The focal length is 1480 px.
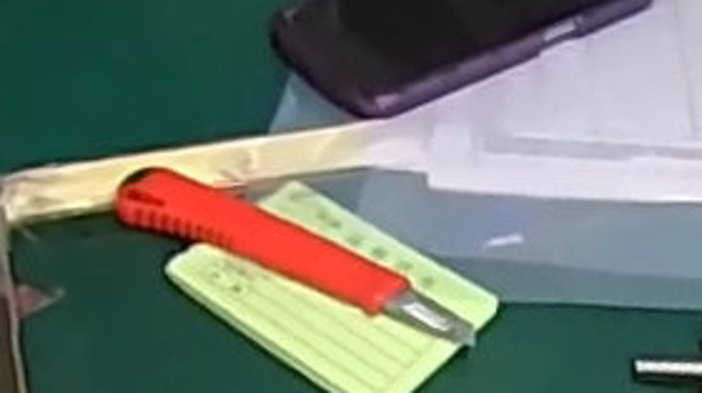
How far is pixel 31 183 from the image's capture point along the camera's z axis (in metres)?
0.558

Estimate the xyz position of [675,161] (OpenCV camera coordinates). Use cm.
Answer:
(12.6, -1.4, 56.9)

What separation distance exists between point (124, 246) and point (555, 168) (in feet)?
0.546

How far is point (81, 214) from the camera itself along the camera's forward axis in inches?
21.68

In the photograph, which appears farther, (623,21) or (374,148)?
(623,21)

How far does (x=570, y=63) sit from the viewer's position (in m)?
0.631

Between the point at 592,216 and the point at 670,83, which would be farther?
the point at 670,83

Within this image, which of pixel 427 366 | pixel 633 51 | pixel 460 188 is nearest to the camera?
pixel 427 366

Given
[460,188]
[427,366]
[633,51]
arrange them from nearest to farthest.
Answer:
[427,366]
[460,188]
[633,51]

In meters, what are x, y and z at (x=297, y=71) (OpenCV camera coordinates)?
(-0.023, -0.053, 0.626)

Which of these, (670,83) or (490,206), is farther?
(670,83)

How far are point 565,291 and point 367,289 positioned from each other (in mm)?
70

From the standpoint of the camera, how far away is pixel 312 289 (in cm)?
52.1

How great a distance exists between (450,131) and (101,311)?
0.158 metres

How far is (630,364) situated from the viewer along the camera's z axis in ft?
1.648

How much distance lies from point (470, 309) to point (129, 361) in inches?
4.69

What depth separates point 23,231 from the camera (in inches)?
21.31

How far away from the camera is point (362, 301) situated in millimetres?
516

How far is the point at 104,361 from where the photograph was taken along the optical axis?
0.517m

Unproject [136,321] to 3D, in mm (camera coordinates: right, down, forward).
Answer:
(-74, 44, 522)

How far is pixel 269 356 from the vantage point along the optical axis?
51.1 centimetres

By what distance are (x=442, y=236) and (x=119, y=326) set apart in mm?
120

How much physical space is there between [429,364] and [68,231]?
14.2 centimetres
